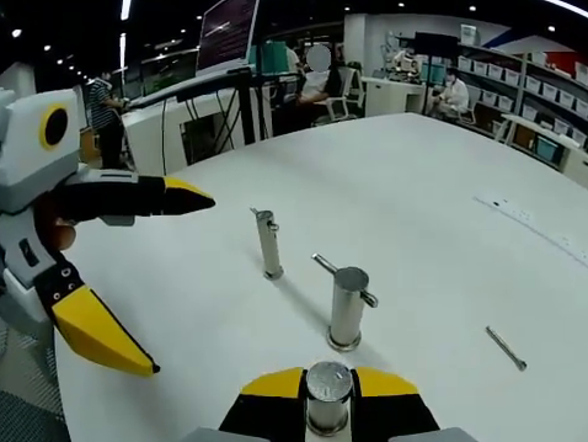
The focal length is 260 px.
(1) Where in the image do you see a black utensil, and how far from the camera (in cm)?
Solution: I can't find the black utensil in this picture.
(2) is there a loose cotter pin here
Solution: yes
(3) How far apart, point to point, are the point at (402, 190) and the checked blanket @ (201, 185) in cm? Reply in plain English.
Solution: The camera can't see the checked blanket from here.
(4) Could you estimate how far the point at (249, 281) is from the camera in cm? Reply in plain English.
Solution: Its depth is about 22.8 cm.
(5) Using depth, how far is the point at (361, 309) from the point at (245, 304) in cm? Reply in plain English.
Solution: 10.3 cm
